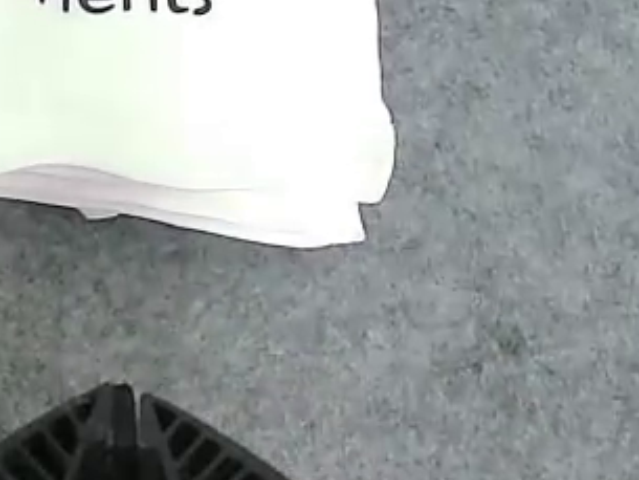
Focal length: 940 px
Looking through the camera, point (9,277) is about 28 cm away.
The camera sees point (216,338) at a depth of 31 cm.
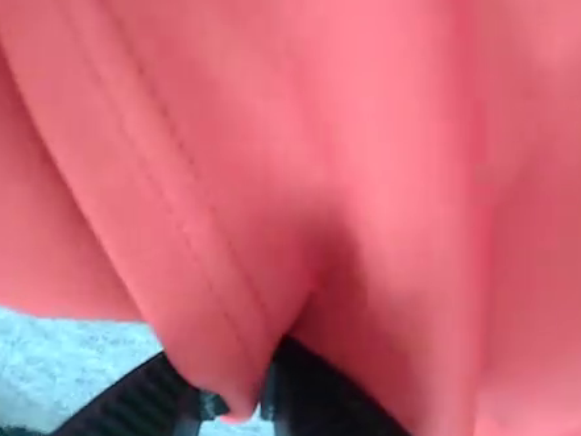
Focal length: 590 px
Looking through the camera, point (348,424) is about 10 cm away.
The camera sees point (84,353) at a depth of 16 cm.
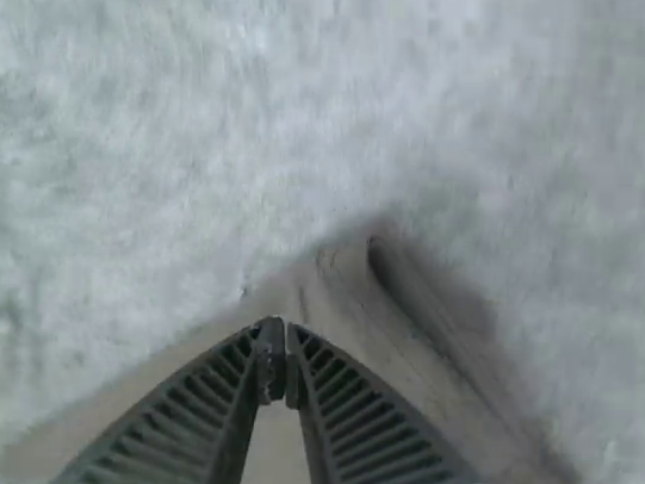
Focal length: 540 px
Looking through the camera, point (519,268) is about 20 cm away.
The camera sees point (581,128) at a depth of 20 cm.
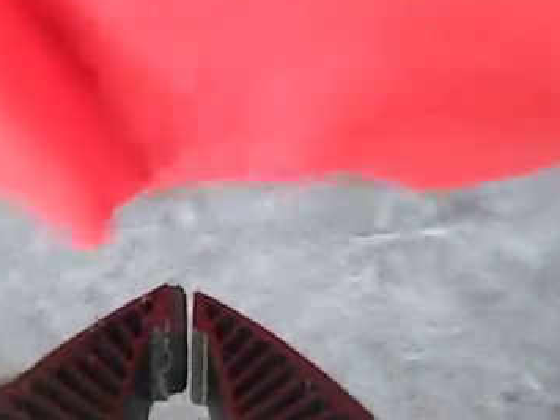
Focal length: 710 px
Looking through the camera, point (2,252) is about 20 cm away.
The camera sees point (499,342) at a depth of 21 cm.
